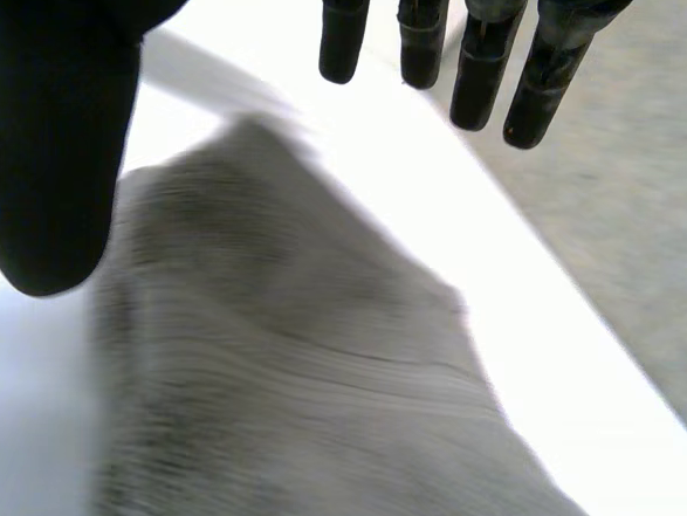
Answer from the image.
How far are the surface at (622, 317) and the surface at (658, 233) from each other? Tell me briefly.
Answer:
It's about 11.1 centimetres.
How far are the surface at (647, 214) and the surface at (549, 310) from each other? Tell me briefly.
Answer:
It's about 21.1 centimetres.
How far are the surface at (672, 36) and the surface at (512, 150) from each other? Tell me briefly.
Answer:
It's about 23.2 centimetres.
Of the surface at (512, 150) and the surface at (549, 310), which has the smaller depth? Tell me briefly.
Answer:
Should be the surface at (549, 310).
Work out how far the surface at (658, 233) is from the camera's viewpoint. Tell me briefly.
Answer:
Maybe 56.0 centimetres.
Distance of the surface at (565, 104) from the lens? Tell me briefly.
Answer:
65.9 centimetres or so.
How far away from the viewer does the surface at (672, 36) sit? Tell me briefly.
Answer:
57.1 centimetres.
